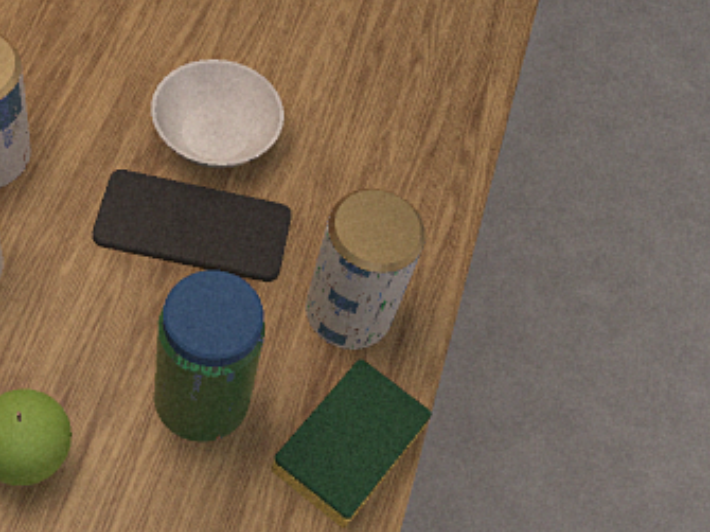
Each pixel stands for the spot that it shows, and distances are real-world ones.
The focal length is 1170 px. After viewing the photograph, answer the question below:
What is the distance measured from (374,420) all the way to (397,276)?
107 mm

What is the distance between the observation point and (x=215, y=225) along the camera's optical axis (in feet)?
2.93

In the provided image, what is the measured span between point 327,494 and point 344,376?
3.48 inches

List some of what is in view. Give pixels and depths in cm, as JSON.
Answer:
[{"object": "jar", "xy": [208, 355], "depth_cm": 70.1}, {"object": "sponge", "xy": [350, 441], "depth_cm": 80.4}]

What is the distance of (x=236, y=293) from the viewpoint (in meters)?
0.72

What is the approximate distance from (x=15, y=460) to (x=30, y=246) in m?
0.19

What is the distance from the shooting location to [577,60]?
224.2 centimetres

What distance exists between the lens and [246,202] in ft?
2.98

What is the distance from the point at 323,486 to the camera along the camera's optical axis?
0.79m

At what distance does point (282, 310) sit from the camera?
2.873ft

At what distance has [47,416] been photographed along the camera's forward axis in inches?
29.40

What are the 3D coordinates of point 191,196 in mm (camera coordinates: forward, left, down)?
(904, 126, -54)

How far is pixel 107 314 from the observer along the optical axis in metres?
0.85

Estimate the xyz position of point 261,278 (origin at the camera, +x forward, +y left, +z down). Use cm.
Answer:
(88.0, 7.0, 1.0)
